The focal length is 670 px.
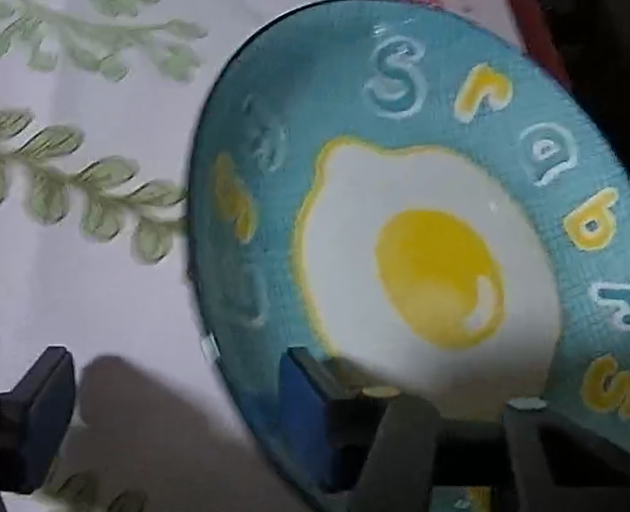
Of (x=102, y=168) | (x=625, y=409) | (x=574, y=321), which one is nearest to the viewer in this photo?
(x=102, y=168)

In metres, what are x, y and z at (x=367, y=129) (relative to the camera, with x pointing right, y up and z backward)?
(0.020, 0.046, -0.243)

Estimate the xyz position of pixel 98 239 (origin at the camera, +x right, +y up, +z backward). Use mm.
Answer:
(-63, 5, -189)

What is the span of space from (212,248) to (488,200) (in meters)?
0.13

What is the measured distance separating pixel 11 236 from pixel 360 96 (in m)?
0.13

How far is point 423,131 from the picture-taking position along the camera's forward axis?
25.6 centimetres

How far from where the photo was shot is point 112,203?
0.639ft

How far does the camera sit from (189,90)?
0.731 feet

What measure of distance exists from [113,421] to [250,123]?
0.10 m

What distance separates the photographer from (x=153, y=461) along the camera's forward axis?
173 mm

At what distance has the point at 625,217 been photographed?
261 millimetres

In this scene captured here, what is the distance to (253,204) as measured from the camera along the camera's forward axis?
7.95 inches

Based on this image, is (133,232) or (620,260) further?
(620,260)

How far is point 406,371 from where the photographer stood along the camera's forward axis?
21.4 centimetres

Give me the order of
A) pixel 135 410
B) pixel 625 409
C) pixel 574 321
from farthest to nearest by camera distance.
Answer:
1. pixel 574 321
2. pixel 625 409
3. pixel 135 410

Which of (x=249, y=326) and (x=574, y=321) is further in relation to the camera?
(x=574, y=321)

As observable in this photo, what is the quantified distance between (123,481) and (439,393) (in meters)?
0.10

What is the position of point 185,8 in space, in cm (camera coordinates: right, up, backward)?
(-4.6, 9.3, -23.6)

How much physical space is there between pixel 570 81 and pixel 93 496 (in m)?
0.32

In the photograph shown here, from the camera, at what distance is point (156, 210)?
20.1 cm

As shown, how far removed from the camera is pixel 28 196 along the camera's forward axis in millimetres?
184

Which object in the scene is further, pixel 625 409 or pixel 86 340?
pixel 625 409

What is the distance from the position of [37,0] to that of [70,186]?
7.5 cm
